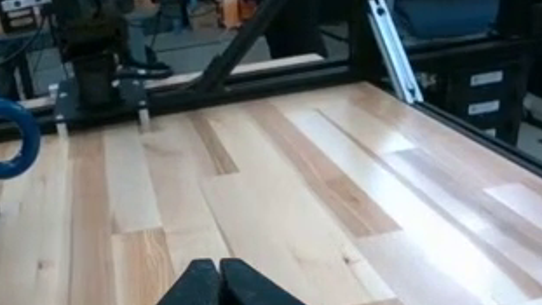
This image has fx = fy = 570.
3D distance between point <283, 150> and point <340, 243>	19.4 cm.
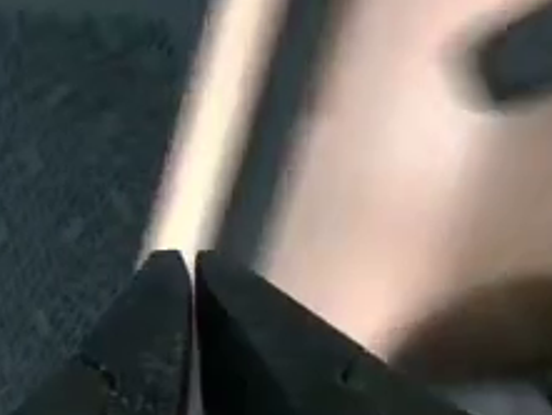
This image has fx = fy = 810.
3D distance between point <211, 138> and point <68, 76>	35.9 cm.
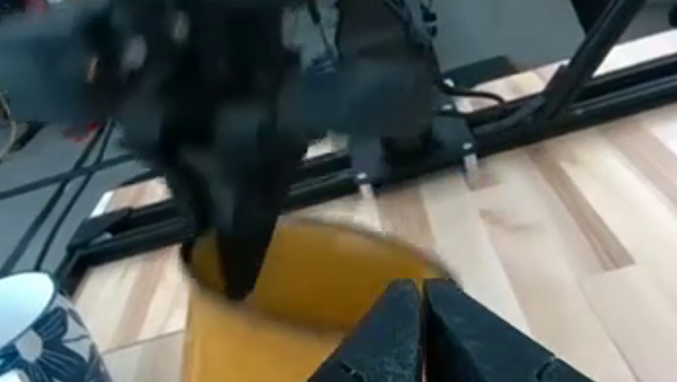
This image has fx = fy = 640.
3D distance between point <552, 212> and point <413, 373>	49.4 cm.
